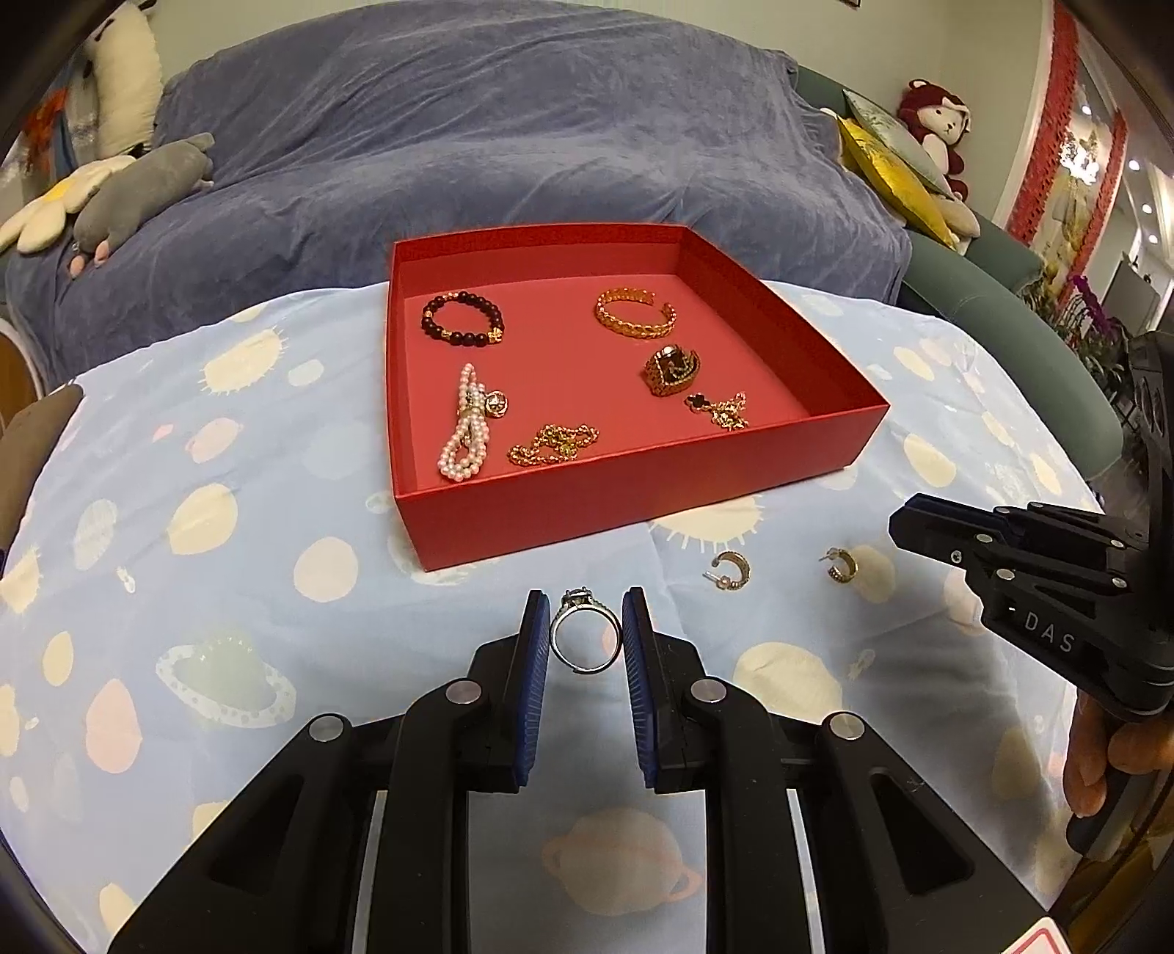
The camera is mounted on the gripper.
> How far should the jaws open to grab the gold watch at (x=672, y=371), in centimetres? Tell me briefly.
The gold watch at (x=672, y=371) measures 2.7 cm across.
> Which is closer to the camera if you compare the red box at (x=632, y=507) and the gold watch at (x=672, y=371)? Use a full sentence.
Between the red box at (x=632, y=507) and the gold watch at (x=672, y=371), the one more in the foreground is the red box.
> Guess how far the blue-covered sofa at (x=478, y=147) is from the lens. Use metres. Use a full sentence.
Seen from the camera, the blue-covered sofa at (x=478, y=147) lies at a depth of 0.688 m.
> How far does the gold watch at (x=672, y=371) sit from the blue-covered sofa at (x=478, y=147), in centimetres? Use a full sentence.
As the crow flies, the blue-covered sofa at (x=478, y=147) to the gold watch at (x=672, y=371) is 79.3 cm.
